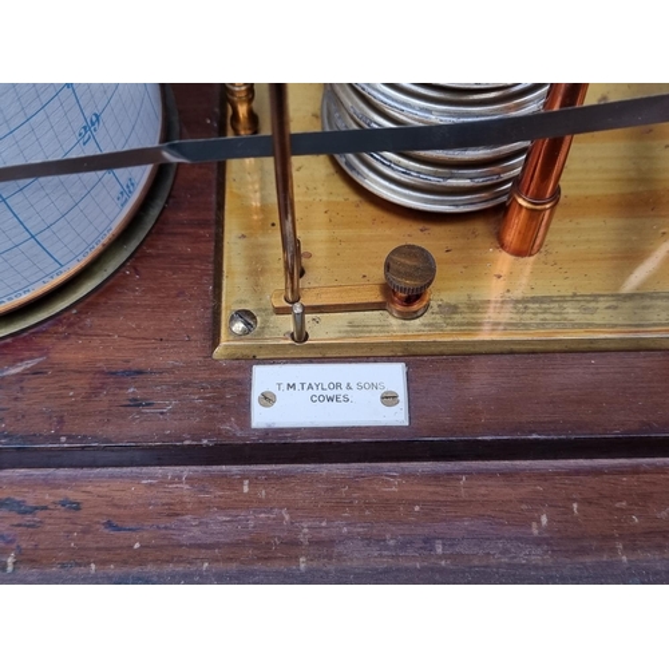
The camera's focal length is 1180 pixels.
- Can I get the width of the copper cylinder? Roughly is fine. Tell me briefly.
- Around 1 centimetre, I'd say.
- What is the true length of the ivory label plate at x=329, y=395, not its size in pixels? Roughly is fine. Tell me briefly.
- Estimated 4 centimetres.
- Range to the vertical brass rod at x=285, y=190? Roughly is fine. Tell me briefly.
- The vertical brass rod at x=285, y=190 sits about 28 centimetres away.
